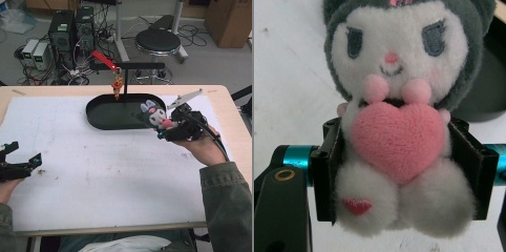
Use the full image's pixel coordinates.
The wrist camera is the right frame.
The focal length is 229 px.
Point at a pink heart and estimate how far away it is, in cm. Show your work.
Position in the image: (399, 141)
Edge pixels: (363, 109), (434, 159)
Size in pixels = √((434 − 363)² + (159 − 109)²) = 87 px
Real size ≈ 3.0 cm
Depth = focal length × real size / size in pixels = 229 × 3.0 / 87 = 7.9 cm
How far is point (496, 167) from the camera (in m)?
0.079
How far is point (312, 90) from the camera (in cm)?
27.0
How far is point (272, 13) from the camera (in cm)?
31.2
